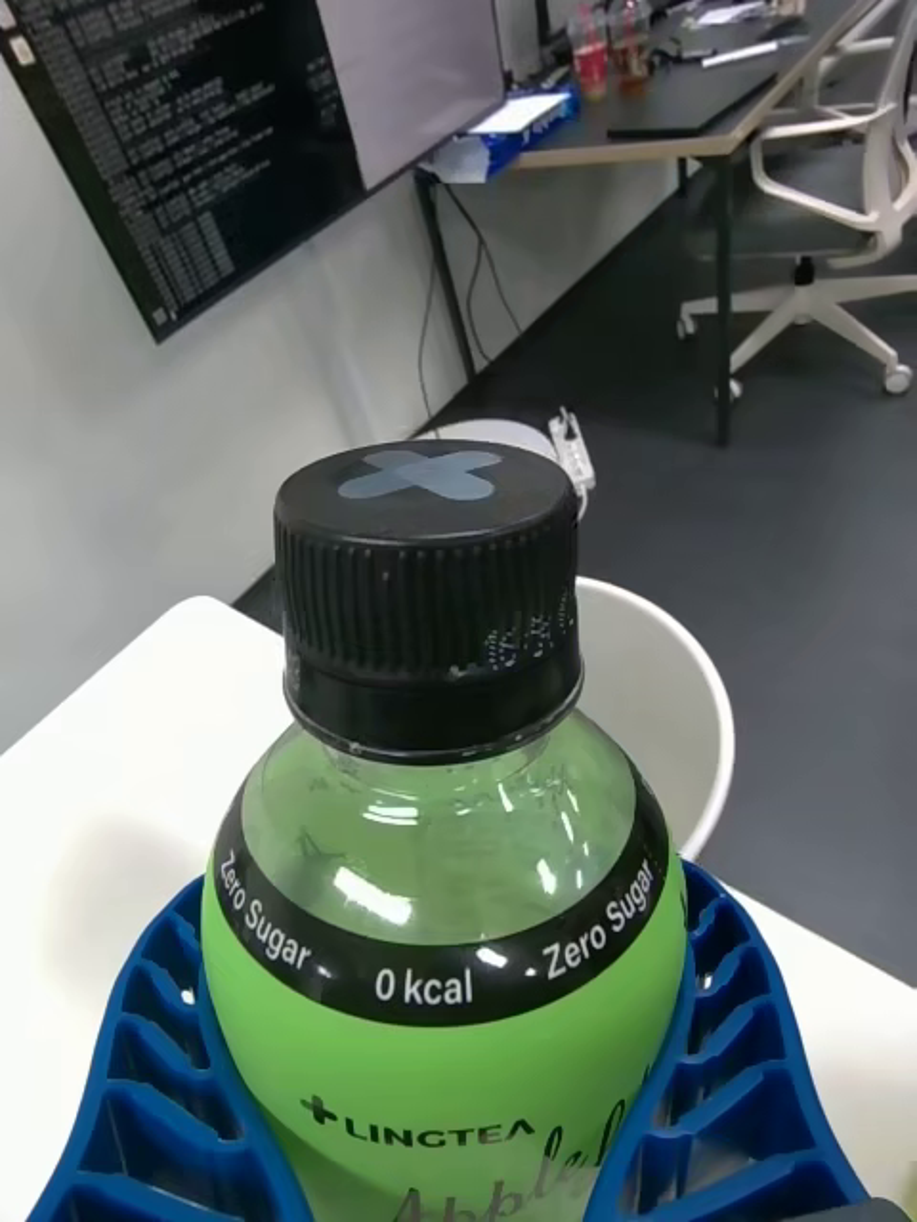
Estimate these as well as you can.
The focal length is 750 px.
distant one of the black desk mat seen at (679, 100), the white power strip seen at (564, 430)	white power strip
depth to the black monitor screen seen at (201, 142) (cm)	122
